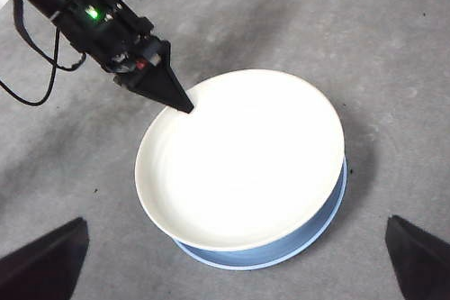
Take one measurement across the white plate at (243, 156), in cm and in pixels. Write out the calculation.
Physical size ~ 19.3 cm
Opposite edges: (157, 224), (325, 97)
Size in pixels = sqrt((325 - 157)**2 + (224 - 97)**2) = 211 px
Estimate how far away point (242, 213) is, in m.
0.38
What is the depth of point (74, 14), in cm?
35.0
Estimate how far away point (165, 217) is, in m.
0.38
